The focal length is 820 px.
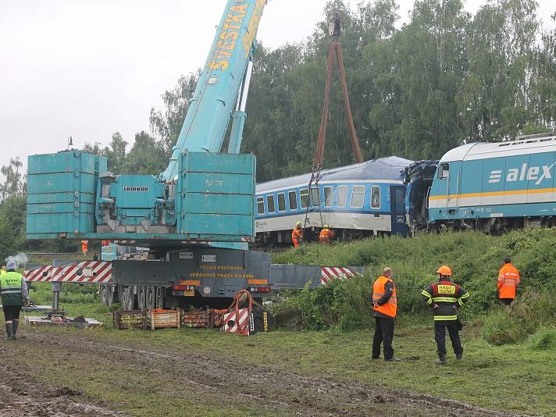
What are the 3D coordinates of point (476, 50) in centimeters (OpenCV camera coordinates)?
(1077, -857, 4463)

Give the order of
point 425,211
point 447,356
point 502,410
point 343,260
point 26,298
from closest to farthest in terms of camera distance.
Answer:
point 502,410 < point 447,356 < point 26,298 < point 343,260 < point 425,211

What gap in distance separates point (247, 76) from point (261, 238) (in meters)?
17.2

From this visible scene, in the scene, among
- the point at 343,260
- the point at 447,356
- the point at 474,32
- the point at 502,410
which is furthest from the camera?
the point at 474,32

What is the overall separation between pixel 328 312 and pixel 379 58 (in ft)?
118

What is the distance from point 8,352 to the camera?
1281cm

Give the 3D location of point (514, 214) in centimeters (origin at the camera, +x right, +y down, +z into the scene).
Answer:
(685, 17, 2390)

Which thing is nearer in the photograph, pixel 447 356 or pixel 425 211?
pixel 447 356

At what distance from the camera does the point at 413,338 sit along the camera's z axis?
1552 cm

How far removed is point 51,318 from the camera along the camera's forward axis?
18.4 m

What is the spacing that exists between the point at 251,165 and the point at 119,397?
8.29 meters

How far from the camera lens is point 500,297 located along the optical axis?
16.6 meters

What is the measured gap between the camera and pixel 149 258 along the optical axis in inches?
772

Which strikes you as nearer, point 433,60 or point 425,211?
point 425,211

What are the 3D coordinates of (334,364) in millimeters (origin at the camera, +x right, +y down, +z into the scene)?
(841, 2314, 12230)

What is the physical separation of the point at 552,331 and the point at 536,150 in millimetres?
10951

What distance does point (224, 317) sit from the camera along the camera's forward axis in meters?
17.2

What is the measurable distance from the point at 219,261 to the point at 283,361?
5368mm

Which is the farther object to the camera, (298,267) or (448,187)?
(448,187)

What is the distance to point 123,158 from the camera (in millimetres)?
74822

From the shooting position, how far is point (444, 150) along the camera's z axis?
1796 inches

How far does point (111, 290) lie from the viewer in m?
25.1

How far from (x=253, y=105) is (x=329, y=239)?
102ft
